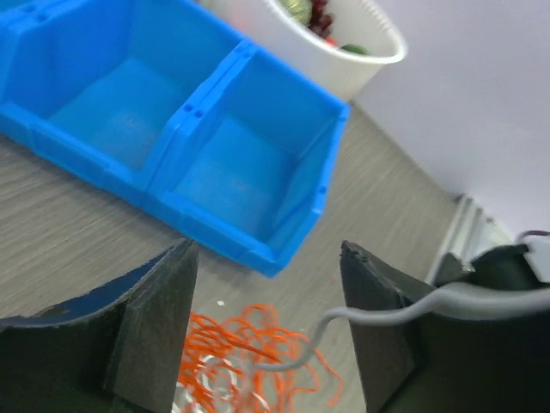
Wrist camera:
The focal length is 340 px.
- Which one is more distant from the lens: point (257, 14) or point (419, 231)?
- point (419, 231)
- 10 cm — is point (111, 250) closer than that to the camera? Return a boolean.
- False
- Find which of point (293, 157) and point (194, 226) lies farther from the camera.
- Point (293, 157), I'd say.
- Estimate how far from the lens point (308, 143) is. I need it in cm.
- Roughly 48.6 cm from the viewpoint.
